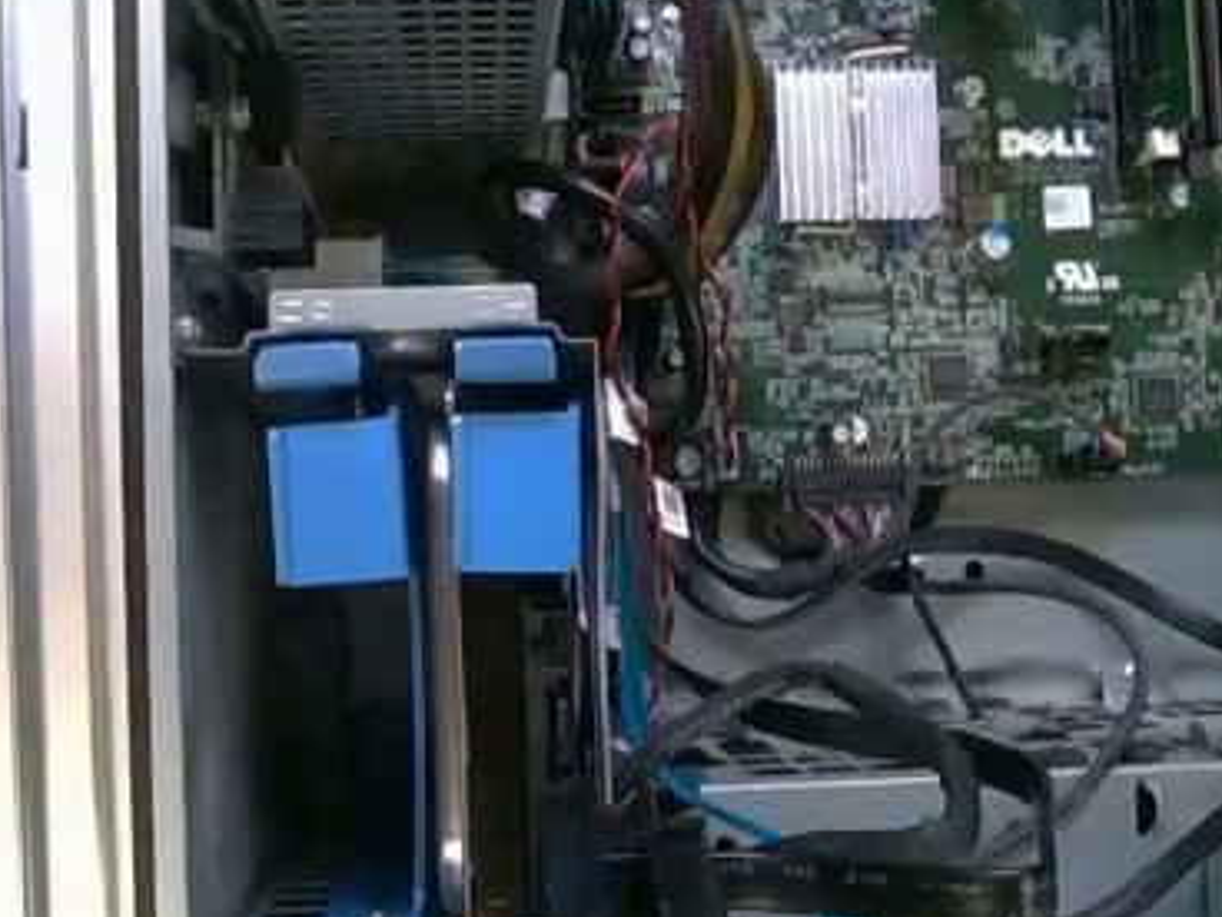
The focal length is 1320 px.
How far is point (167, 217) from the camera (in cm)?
20.0
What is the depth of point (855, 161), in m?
0.351
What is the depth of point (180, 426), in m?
0.207
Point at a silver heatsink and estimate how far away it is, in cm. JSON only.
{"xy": [858, 144], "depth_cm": 35.2}
